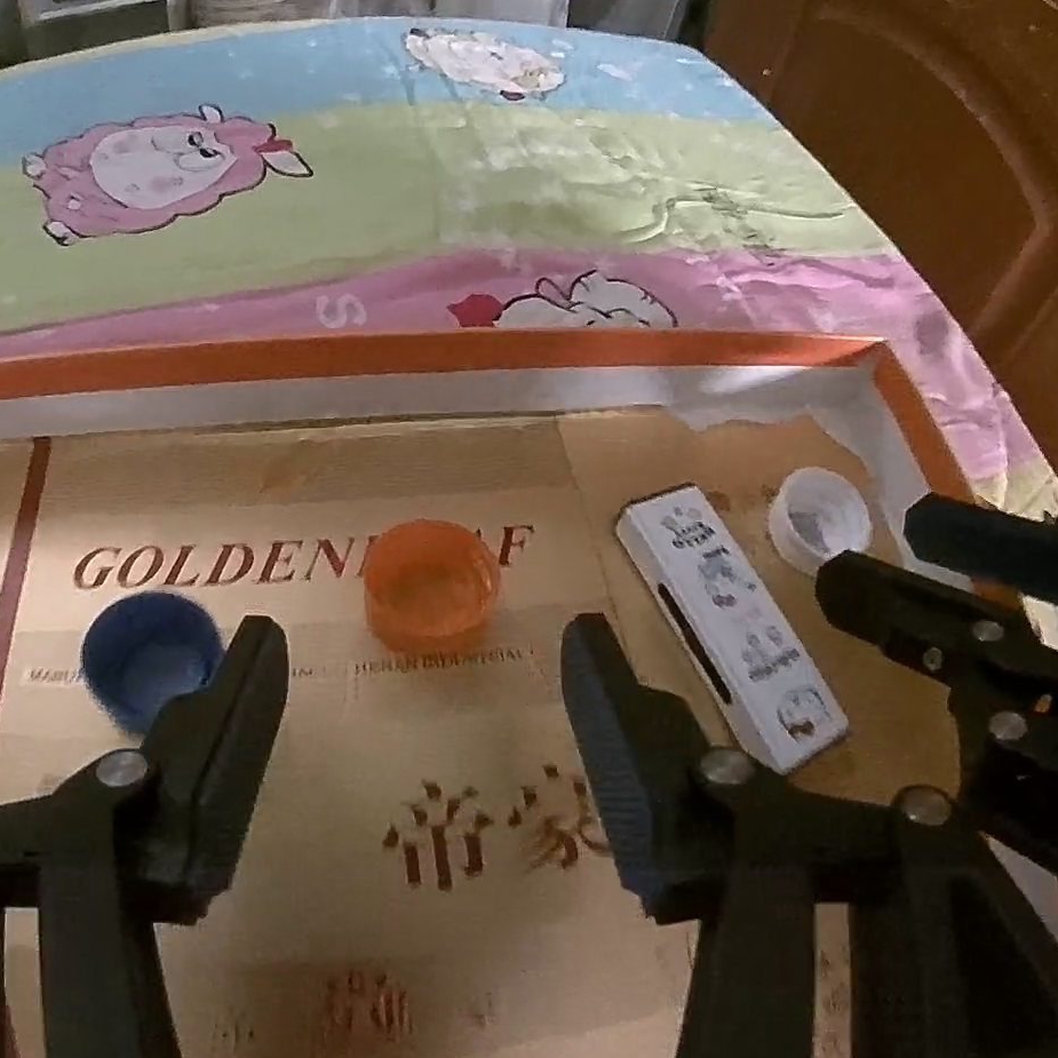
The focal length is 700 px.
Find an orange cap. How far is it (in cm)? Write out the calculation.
Position in the image: (435, 579)
Edge pixels: (431, 519), (431, 657)
Size in pixels = 657 - 519 = 138 px
True size ~ 3.1 cm
Distance from the camera = focal length * true size / size in pixels = 700 * 3.1 / 138 = 15.7 cm
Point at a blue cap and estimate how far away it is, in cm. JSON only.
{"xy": [149, 659], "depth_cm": 13.7}
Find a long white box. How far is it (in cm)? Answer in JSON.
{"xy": [730, 625], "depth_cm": 15.0}
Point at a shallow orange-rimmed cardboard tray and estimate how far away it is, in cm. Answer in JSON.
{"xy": [392, 356], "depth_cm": 17.6}
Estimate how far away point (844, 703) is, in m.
0.152
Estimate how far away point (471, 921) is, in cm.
11.8
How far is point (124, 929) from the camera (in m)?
0.051
